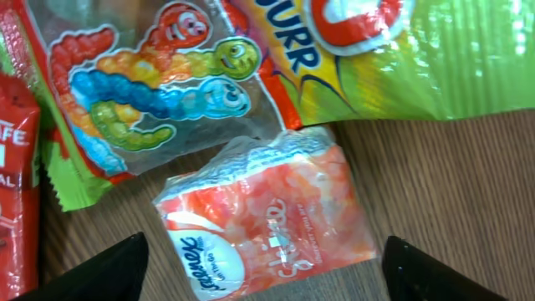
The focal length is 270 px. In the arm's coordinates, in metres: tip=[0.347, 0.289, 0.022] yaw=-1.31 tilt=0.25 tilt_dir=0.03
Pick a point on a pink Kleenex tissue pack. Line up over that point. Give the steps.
Pink Kleenex tissue pack: at (267, 218)
Spot straight below the gripper: (264, 249)
Error right in the picture ≈ 0.001 m
Error up in the picture ≈ 0.011 m
Picture right, in the arm's axes = (cos(yaw), sin(yaw)) = (cos(-1.31), sin(-1.31)) = (0.258, -0.966)
Picture up, in the arm's axes = (-sin(yaw), cos(yaw)) = (0.966, 0.258)
Move = error right × picture right + error up × picture up = 0.001 × (0.258, -0.966) + 0.011 × (0.966, 0.258) = (0.011, 0.002) m
New position = tip + move = (0.347, 0.289) + (0.011, 0.002) = (0.358, 0.291) m
Distance to move = √(0.011² + 0.002²) = 0.011 m
Lined up already (within 0.02 m)? 0.011 < 0.02, so yes
